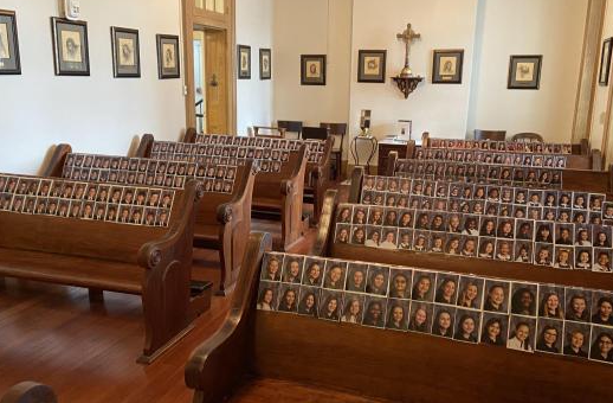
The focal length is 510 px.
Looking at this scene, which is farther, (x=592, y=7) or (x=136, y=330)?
(x=592, y=7)

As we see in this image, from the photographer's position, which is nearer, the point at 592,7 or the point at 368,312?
the point at 368,312

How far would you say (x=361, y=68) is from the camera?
26.0 ft

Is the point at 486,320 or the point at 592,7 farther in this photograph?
the point at 592,7

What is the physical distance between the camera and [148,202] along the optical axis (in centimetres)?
310

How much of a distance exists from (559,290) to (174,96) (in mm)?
5080

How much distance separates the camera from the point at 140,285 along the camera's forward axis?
2.75 meters

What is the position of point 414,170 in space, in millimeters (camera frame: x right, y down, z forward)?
(816, -236, 3861)

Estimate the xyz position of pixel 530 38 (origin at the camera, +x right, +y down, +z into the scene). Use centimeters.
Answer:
(324, -235, 735)

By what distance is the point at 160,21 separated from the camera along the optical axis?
17.9 ft

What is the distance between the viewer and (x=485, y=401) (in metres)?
1.52

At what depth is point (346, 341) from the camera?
5.41 ft

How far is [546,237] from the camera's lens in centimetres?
210

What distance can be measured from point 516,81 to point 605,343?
6.87 meters

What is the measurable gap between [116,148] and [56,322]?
228cm

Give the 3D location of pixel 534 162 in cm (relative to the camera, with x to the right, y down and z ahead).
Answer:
(192, -32, 431)

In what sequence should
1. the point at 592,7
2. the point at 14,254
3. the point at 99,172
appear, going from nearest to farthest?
the point at 14,254
the point at 99,172
the point at 592,7

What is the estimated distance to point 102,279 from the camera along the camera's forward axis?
2.83 m

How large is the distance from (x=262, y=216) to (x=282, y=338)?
3444mm

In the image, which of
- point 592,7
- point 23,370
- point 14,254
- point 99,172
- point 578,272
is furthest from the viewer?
point 592,7

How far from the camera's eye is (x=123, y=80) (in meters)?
5.02

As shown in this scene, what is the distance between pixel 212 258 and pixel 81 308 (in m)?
1.22

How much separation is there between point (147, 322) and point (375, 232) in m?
1.32
